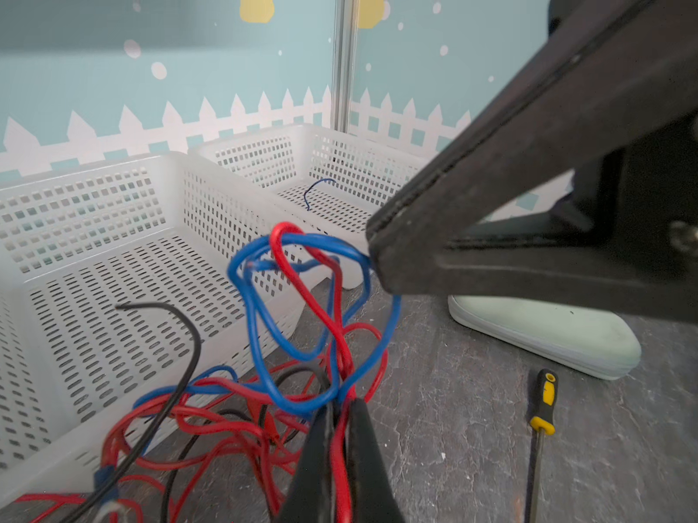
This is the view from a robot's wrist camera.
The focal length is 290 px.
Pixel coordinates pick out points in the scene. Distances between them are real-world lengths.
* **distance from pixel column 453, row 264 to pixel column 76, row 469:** 8.5 inches.
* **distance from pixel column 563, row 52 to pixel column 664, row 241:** 1.7 inches.
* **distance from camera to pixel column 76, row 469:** 6.1 inches.
